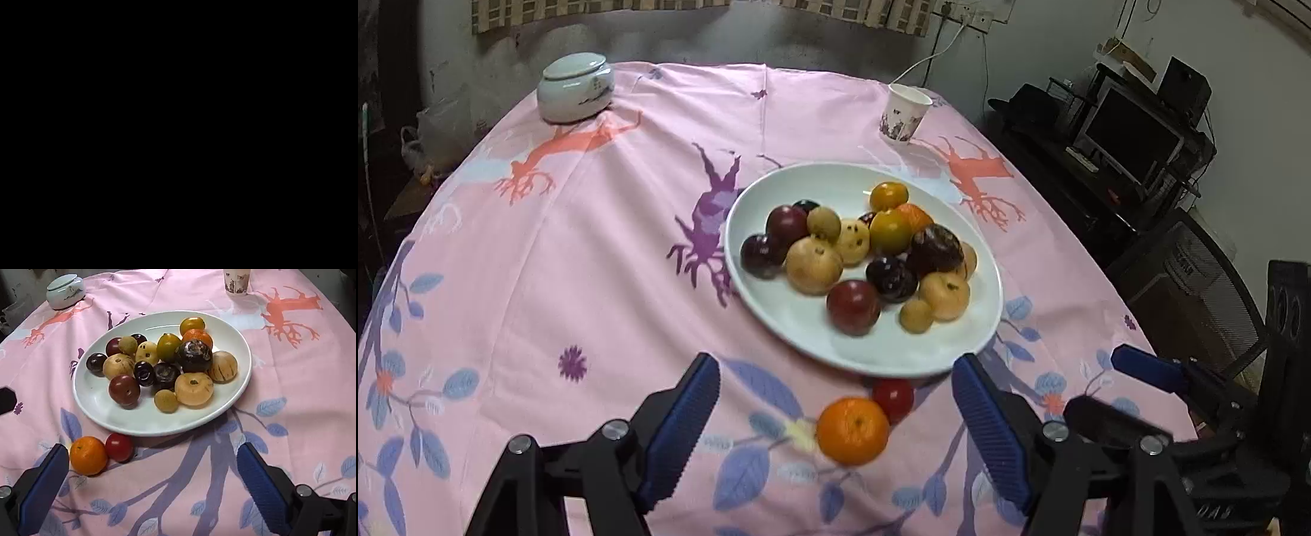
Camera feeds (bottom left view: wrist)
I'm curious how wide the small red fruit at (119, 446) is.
Around 3.2 cm.

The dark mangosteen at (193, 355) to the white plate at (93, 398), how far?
Around 15.1 cm.

